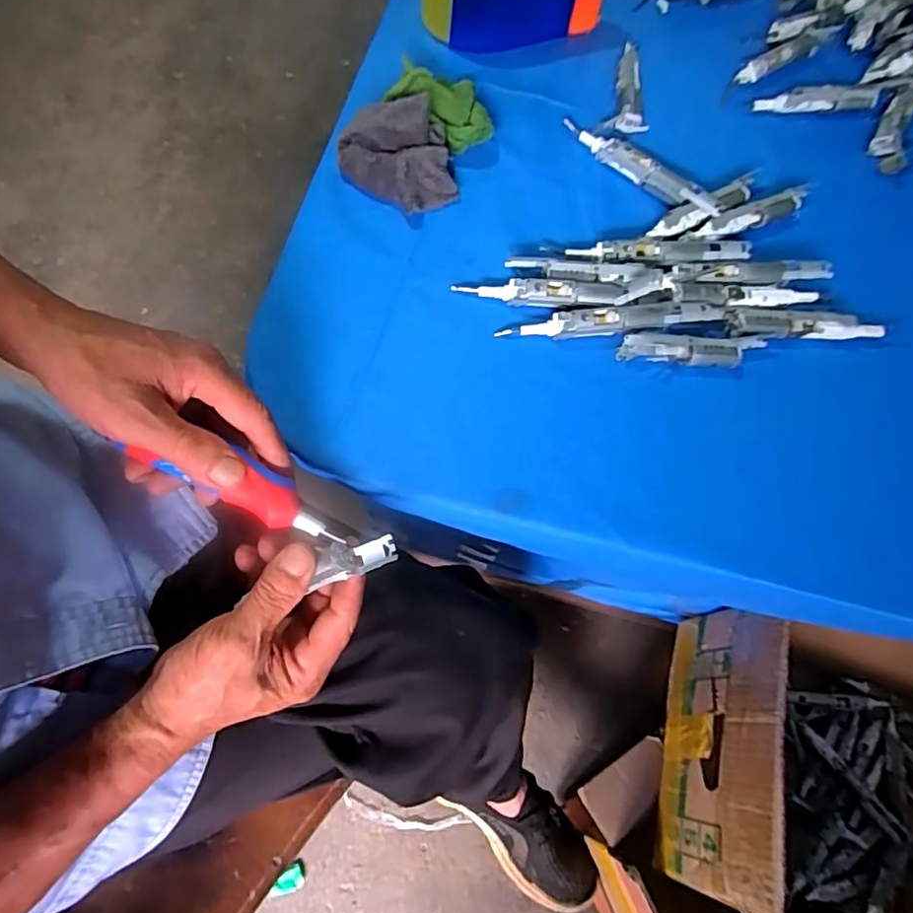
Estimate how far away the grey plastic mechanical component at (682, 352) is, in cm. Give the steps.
Edge pixels: (621, 339), (762, 347)
True size ~ 9.9 cm
Size in the image = sqrt((762 - 621)**2 + (347 - 339)**2) = 141 px
Focal length ~ 580 px
Distance from the camera = focal length * true size / size in the image = 580 * 9.9 / 141 = 40.7 cm
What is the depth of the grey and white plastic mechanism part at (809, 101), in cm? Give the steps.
Edge pixels: (752, 103), (880, 95)
True size ~ 11.3 cm
Size in the image = sqrt((880 - 752)**2 + (103 - 95)**2) = 128 px
Distance from the camera = focal length * true size / size in the image = 580 * 11.3 / 128 = 51.2 cm
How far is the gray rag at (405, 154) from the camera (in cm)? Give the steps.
Edge pixels: (382, 100), (408, 215)
True size ~ 9.4 cm
Size in the image = sqrt((408 - 382)**2 + (215 - 100)**2) = 118 px
Distance from the camera = focal length * true size / size in the image = 580 * 9.4 / 118 = 46.2 cm
